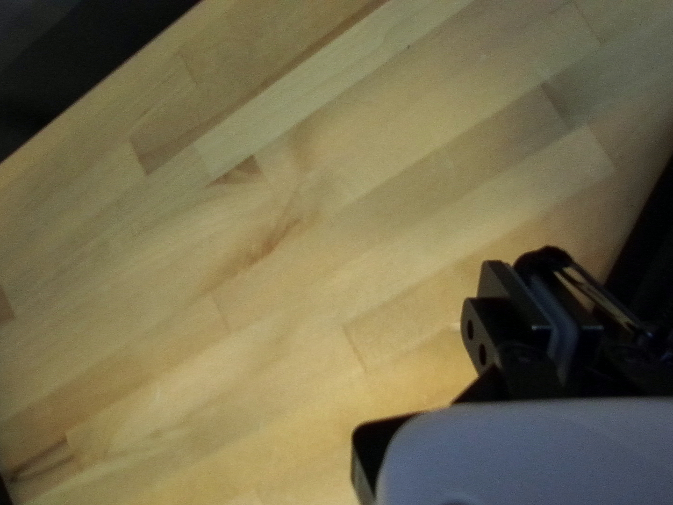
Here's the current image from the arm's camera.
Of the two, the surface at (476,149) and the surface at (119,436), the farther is the surface at (119,436).
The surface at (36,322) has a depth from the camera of 32.7 centimetres.
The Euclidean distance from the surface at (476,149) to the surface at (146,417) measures 25.5 centimetres.
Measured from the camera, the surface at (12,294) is 33.3 centimetres away.
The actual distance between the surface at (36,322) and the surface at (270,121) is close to 21.2 centimetres.
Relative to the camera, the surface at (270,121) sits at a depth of 29.0 centimetres.
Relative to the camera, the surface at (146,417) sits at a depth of 30.6 centimetres.
